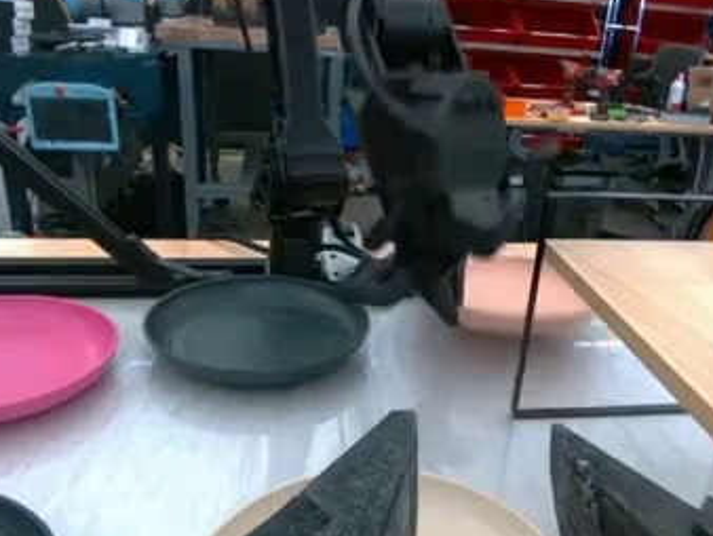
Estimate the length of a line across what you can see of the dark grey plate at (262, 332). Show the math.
Real span ≈ 18.3 cm
Opposite edges: (146, 332), (365, 332)
Span in the image = 365 - 146 = 219 px
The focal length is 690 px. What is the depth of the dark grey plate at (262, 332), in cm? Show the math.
Distance from the camera = focal length · real span / span in the image = 690 · 18.3 / 219 = 57.7 cm
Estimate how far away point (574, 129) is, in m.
2.89
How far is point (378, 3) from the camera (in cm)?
45.7
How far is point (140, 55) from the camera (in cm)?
237.3
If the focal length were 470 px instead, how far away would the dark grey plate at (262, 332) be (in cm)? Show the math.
Distance from the camera = focal length · real span / span in the image = 470 · 18.3 / 219 = 39.3 cm
